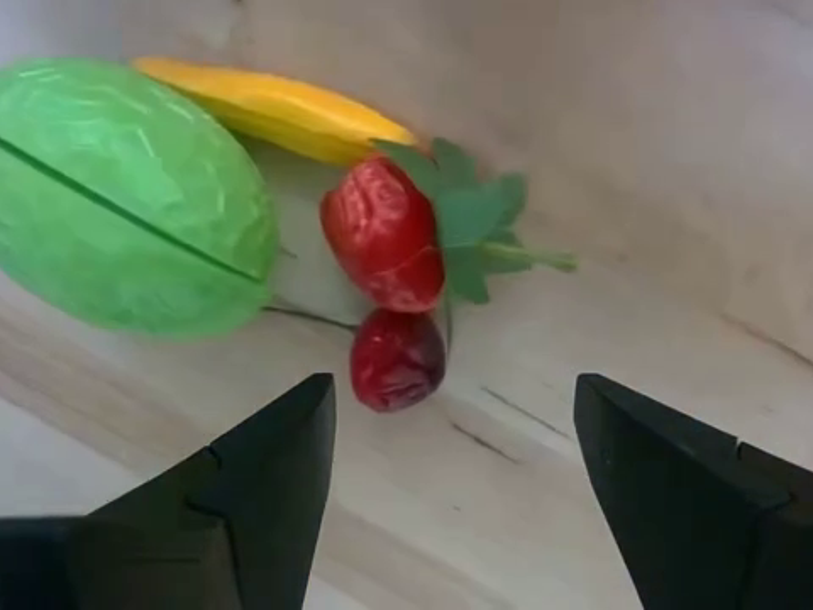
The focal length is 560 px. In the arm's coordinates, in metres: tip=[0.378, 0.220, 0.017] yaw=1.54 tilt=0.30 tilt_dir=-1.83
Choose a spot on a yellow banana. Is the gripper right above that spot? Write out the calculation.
Yellow banana: at (268, 107)
Where the gripper would land: (488, 360)
Offset right in the image ~ -0.046 m
Offset up in the image ~ 0.055 m
Image right, in the arm's axes = (cos(yaw), sin(yaw)) = (cos(1.54), sin(1.54)) = (0.031, 1.000)
Image up, in the arm's axes = (-sin(yaw), cos(yaw)) = (-1.000, 0.031)
Move = offset right * image right + offset up * image up = -0.046 * (0.031, 1.000) + 0.055 * (-1.000, 0.031) = (-0.056, -0.044) m
Goal = tip + move = (0.378, 0.220) + (-0.056, -0.044) = (0.322, 0.176) m
Length of the move = sqrt((-0.056)**2 + (-0.044)**2) = 0.071 m
Lined up (within 0.02 m)? 0.071 >= 0.02, so no
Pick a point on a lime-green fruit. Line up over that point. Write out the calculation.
Lime-green fruit: at (109, 187)
Where the gripper would land: (488, 360)
Offset right in the image ~ -0.057 m
Offset up in the image ~ 0.041 m
Image right, in the arm's axes = (cos(yaw), sin(yaw)) = (cos(1.54), sin(1.54)) = (0.031, 1.000)
Image up, in the arm's axes = (-sin(yaw), cos(yaw)) = (-1.000, 0.031)
Move = offset right * image right + offset up * image up = -0.057 * (0.031, 1.000) + 0.041 * (-1.000, 0.031) = (-0.043, -0.056) m
Goal = tip + move = (0.378, 0.220) + (-0.043, -0.056) = (0.335, 0.164) m
Length of the move = sqrt((-0.043)**2 + (-0.056)**2) = 0.071 m
Lined up before moving (within 0.02 m)? 0.071 >= 0.02, so no
